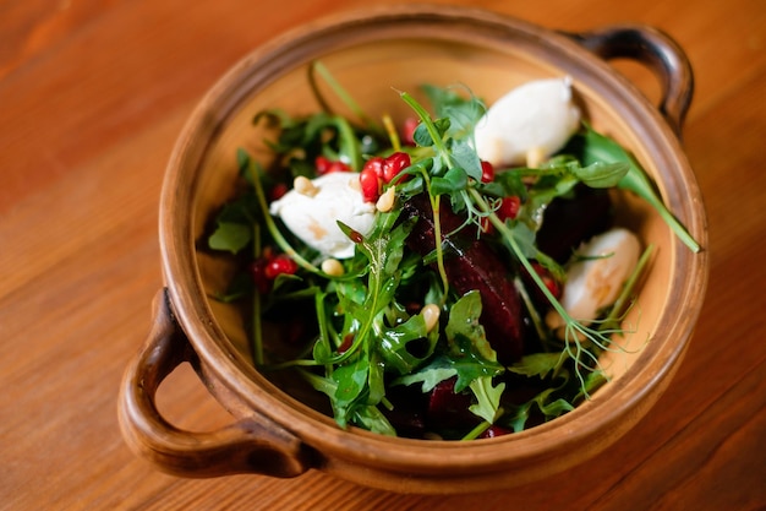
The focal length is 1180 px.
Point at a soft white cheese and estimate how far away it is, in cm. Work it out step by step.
Position in the image: (327, 213)
Opposite edges: (273, 215), (375, 212)
Size in the image = √((375 − 273)² + (215 − 212)²) = 102 px
Actual size ≈ 3.5 cm
Depth = focal length × actual size ÷ size in the image = 1180 × 3.5 ÷ 102 = 40.5 cm
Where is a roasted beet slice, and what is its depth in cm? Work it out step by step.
Position in the image: (474, 275)
Opposite edges: (417, 196), (523, 351)
Size in the image = √((523 − 417)² + (351 − 196)²) = 188 px
Actual size ≈ 6.2 cm
Depth = focal length × actual size ÷ size in the image = 1180 × 6.2 ÷ 188 = 38.9 cm
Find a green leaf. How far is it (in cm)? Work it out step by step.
Position in the image: (633, 179)
Opposite edges: (585, 131), (700, 249)
Size in the image = √((700 − 585)² + (249 − 131)²) = 165 px
Actual size ≈ 5.9 cm
Depth = focal length × actual size ÷ size in the image = 1180 × 5.9 ÷ 165 = 42.2 cm
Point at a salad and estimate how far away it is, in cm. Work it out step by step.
Position in the image: (438, 257)
Opposite edges: (211, 246), (695, 250)
Size in the image = √((695 − 211)² + (250 − 246)²) = 484 px
Actual size ≈ 16.6 cm
Depth = focal length × actual size ÷ size in the image = 1180 × 16.6 ÷ 484 = 40.5 cm
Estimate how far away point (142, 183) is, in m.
0.491
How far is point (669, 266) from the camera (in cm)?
40.2
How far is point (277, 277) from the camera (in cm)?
41.2
